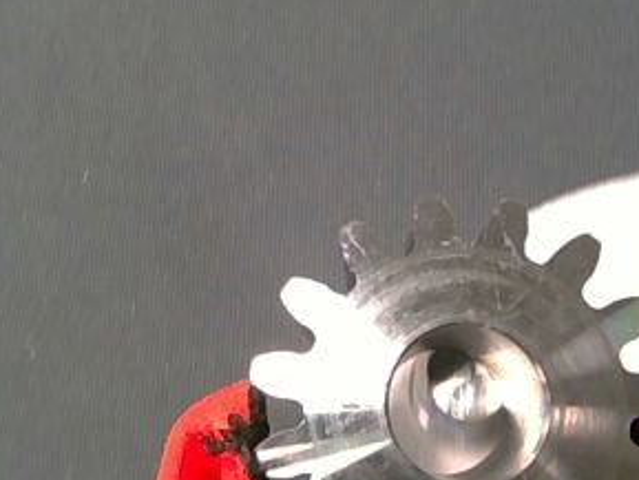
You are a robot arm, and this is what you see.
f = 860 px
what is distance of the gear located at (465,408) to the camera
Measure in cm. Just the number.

8.1

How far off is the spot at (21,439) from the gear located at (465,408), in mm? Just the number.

87

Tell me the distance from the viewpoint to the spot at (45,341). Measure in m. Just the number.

0.144

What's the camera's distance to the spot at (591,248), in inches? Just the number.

3.4

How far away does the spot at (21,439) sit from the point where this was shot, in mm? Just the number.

140

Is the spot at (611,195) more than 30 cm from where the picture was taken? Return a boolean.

false

